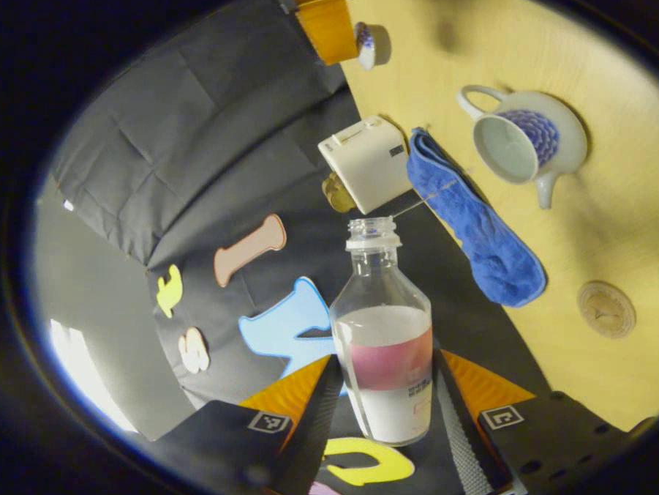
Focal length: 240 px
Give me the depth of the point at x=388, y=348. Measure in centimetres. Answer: about 10.1cm
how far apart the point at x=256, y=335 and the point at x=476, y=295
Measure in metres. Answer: about 0.558m
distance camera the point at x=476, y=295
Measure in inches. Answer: about 16.6in
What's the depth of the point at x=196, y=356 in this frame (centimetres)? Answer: about 64.0cm
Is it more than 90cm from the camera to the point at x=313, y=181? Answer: no
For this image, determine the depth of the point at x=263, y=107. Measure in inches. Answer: about 20.9in
